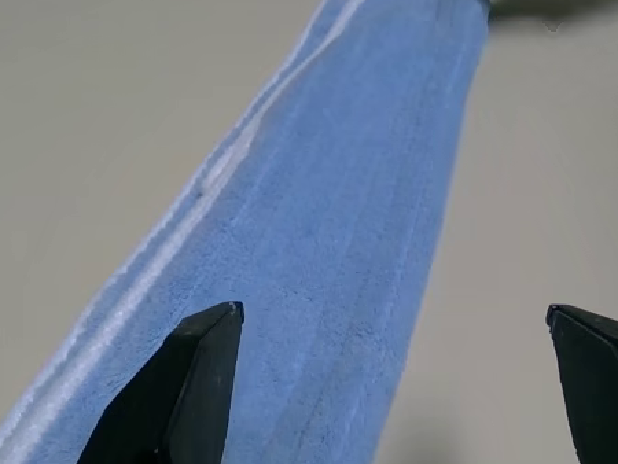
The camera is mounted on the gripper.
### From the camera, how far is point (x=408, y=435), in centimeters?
Estimated at 16.7 centimeters.

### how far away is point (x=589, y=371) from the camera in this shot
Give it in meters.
Point (x=589, y=371) sits about 0.095 meters away.

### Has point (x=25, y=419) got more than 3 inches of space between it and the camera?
Yes.

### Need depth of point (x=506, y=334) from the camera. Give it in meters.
About 0.193 meters.

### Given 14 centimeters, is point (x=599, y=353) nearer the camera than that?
Yes.

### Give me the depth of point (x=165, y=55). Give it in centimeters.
Roughly 31.2 centimeters.

